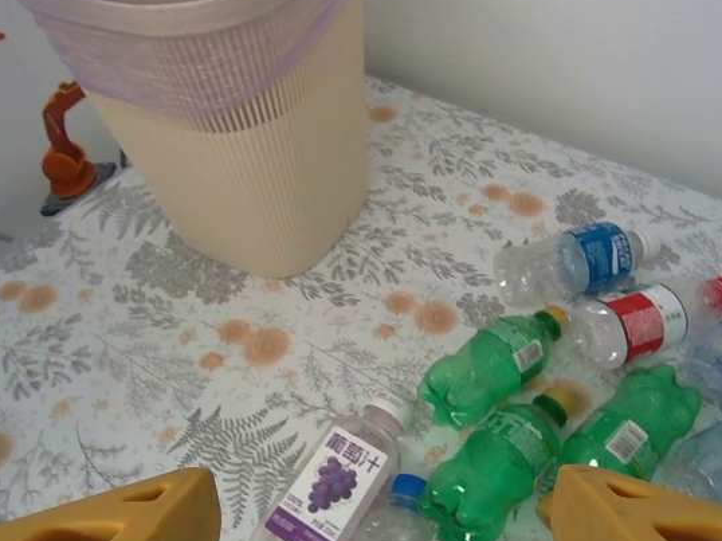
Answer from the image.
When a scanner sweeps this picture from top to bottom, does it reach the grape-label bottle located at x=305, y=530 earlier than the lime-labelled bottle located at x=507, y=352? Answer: No.
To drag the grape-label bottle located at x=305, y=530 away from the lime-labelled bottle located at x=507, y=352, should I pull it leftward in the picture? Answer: Yes.
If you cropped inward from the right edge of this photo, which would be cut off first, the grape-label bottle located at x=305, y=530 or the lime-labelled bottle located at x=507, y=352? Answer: The lime-labelled bottle.
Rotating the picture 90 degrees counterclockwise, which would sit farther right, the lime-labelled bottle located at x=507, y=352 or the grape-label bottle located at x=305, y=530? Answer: The grape-label bottle.
